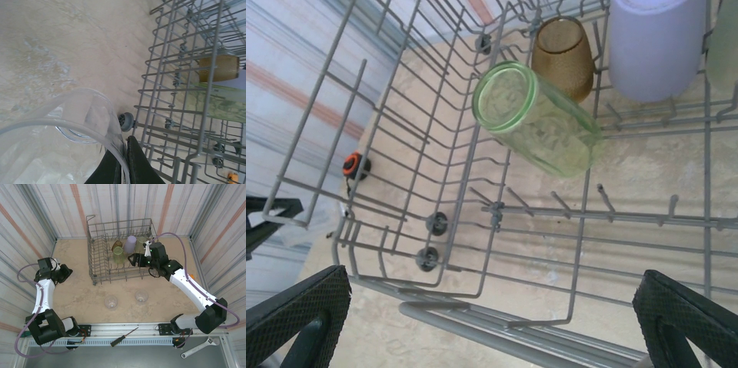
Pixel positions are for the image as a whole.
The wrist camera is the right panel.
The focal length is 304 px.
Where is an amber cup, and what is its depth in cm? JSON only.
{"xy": [560, 46], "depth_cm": 30.0}
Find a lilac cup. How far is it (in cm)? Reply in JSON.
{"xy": [657, 46], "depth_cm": 24.0}
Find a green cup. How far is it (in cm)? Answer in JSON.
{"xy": [537, 115], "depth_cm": 24.1}
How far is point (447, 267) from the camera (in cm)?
38.8
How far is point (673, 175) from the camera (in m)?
0.319
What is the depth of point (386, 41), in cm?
76.5
